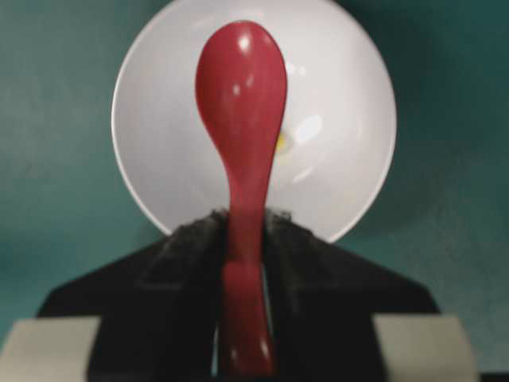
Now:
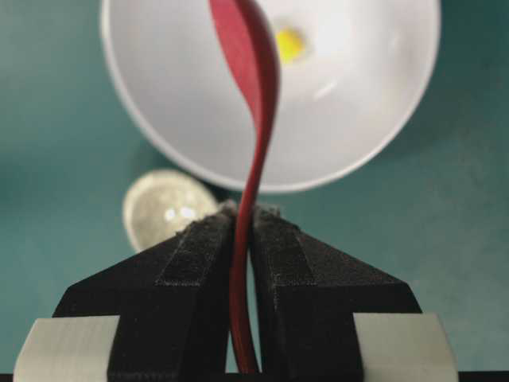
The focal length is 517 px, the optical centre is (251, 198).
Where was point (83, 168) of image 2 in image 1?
[89, 247]
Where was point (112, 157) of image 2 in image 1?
[116, 236]
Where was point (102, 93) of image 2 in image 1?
[108, 179]
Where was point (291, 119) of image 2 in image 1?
[277, 200]
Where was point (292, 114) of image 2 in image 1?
[277, 196]
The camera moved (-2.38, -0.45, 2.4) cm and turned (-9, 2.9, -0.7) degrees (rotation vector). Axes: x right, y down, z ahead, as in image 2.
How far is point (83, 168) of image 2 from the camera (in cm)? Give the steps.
Match in image 1: (89, 247)
Lens distortion: small
Corrected for the turn = (89, 247) rotated by (9, -2.9, 0.7) degrees = (60, 164)
Shift in x = 60 - 83 = -23 px
Pixels from centre = 60 - 251 = -191 px
Depth = (focal length * move right - pixels from centre * move ahead) / shift = (517 * (-2.38) - (-191) * 2.4) / (-23) = (-1230.46 - (-458.4)) / (-23) = -772.06 / (-23) = 33.6 cm
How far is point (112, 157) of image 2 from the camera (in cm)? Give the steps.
Match in image 1: (116, 236)
Lens distortion: small
Corrected for the turn = (116, 236) rotated by (9, -2.9, 0.7) degrees = (87, 153)
Shift in x = 87 - 112 = -25 px
Pixels from centre = 87 - 251 = -164 px
Depth = (focal length * move right - pixels from centre * move ahead) / shift = (517 * (-2.38) - (-164) * 2.4) / (-25) = (-1230.46 - (-393.6)) / (-25) = -836.86 / (-25) = 33.5 cm
